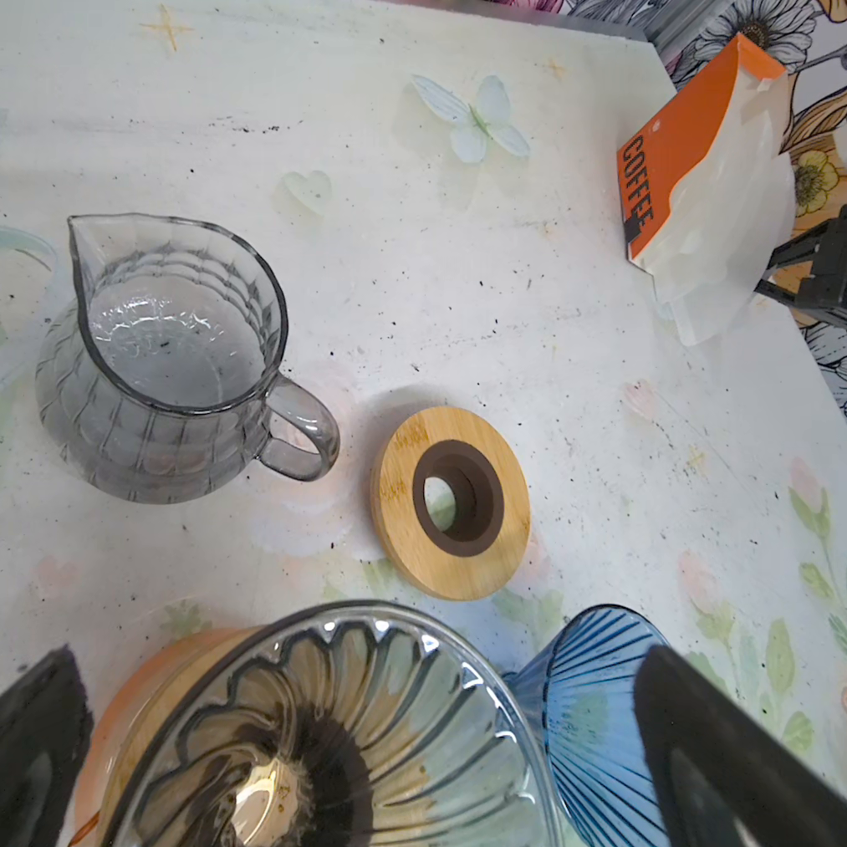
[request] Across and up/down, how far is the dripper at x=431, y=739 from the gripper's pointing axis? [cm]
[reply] right by 2 cm, down by 7 cm
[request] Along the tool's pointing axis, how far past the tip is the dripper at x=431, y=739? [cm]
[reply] 3 cm
